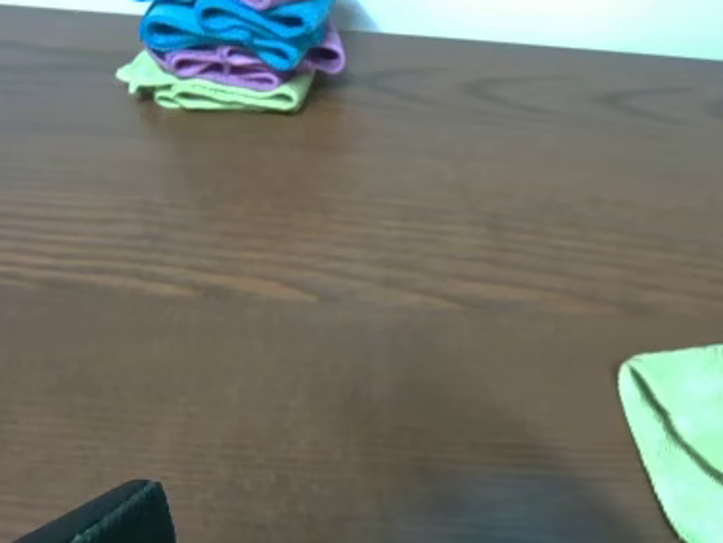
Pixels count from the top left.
the cloth at pixel (x=198, y=94) left or right of hand ... left
tool-frame up/down offset to the cloth at pixel (x=198, y=94) ... 0.006 m up
gripper approach offset of the cloth at pixel (x=198, y=94) ... 0.383 m
